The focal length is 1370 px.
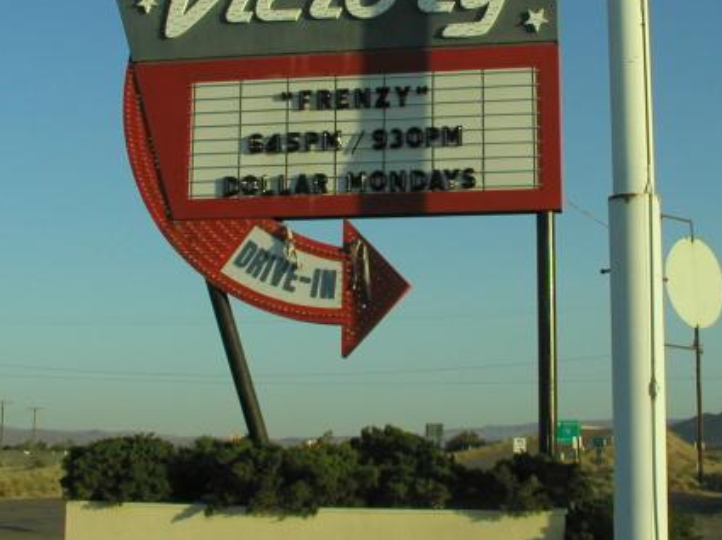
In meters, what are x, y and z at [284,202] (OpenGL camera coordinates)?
(-0.90, 0.80, -16.25)

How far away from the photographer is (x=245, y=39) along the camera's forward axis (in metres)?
16.8

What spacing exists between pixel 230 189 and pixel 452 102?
2.91 metres

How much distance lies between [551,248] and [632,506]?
235 inches

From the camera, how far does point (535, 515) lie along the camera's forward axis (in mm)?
13848

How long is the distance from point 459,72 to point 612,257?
6324 mm

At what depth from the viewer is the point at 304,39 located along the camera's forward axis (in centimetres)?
1647

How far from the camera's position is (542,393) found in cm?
1492

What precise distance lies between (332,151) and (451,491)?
14.0ft

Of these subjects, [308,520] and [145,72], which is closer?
[308,520]

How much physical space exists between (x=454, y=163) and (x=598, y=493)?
4.22 m

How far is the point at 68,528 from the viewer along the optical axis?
1514 cm

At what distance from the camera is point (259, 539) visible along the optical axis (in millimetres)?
14546

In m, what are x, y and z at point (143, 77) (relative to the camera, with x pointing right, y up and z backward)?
(-2.69, 2.39, -16.99)

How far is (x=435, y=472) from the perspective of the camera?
14.7 meters

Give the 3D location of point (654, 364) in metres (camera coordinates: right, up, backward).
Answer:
(2.06, -0.66, -9.61)

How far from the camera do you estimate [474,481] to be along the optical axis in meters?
14.6

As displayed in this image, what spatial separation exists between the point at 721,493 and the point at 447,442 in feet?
49.1

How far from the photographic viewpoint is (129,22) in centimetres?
1716
